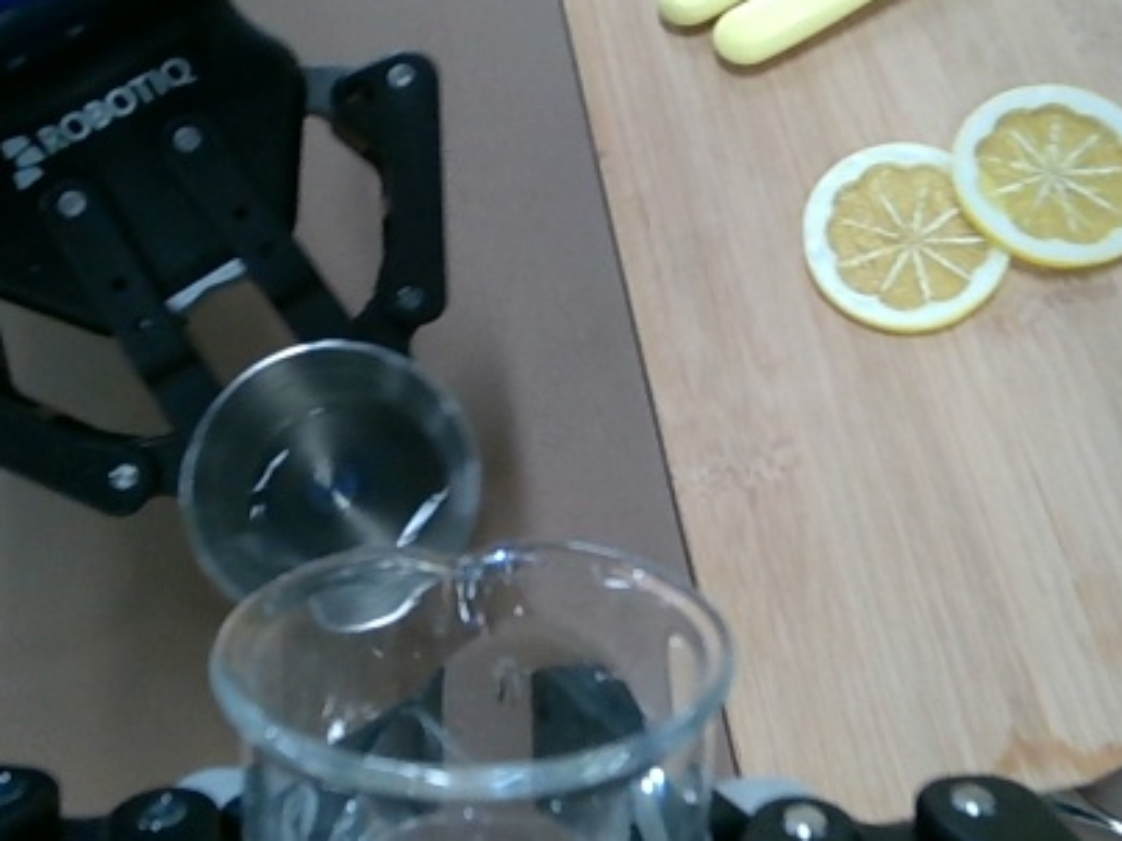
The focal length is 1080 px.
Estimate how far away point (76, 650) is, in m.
0.335
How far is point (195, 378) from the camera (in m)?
0.201
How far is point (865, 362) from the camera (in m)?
0.297
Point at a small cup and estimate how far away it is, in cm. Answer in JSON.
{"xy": [479, 734], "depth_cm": 13.9}
